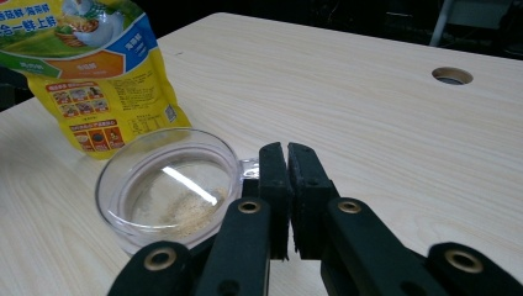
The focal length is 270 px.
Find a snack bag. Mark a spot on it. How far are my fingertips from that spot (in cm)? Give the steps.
Where the fingertips would meet: pixel (282, 163), depth ~ 11.2 cm
Snack bag: pixel (79, 45), depth ~ 23.4 cm
Forward = object depth - fingertip depth = 23.4 - 11.2 = 12.2 cm
Right of the fingertips ~ -16.8 cm
Down from the fingertips ~ -9.7 cm
Straight-line distance = sqrt(forward**2 + right**2 + down**2) = sqrt(12.2**2 + (-16.8)**2 + (-9.7)**2) = 22.9 cm
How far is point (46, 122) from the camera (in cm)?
38.9
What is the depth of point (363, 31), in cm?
169.1
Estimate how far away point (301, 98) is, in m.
0.371
